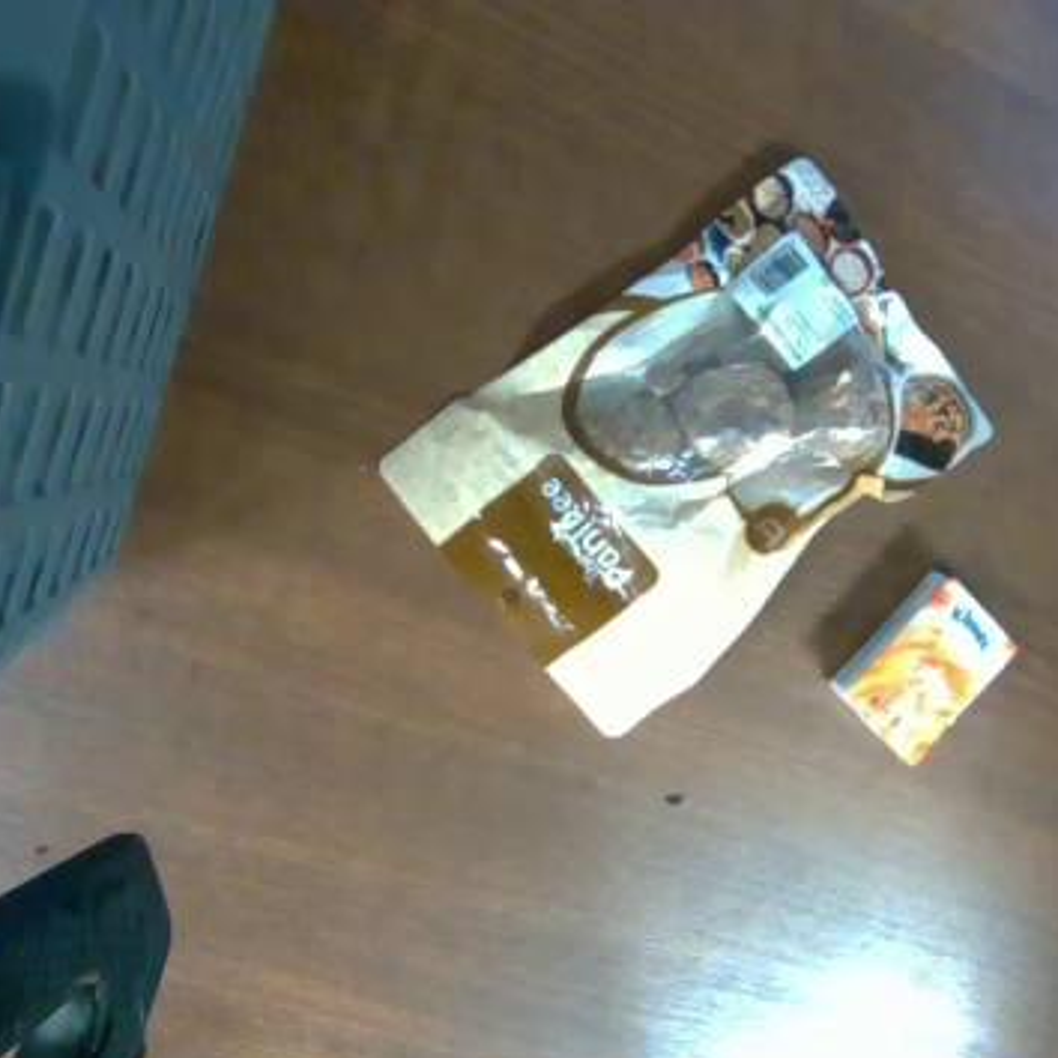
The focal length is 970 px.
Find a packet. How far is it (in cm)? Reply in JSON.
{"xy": [623, 488], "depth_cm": 40.8}
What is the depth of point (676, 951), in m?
0.460
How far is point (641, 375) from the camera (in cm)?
41.6
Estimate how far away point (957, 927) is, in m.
0.489
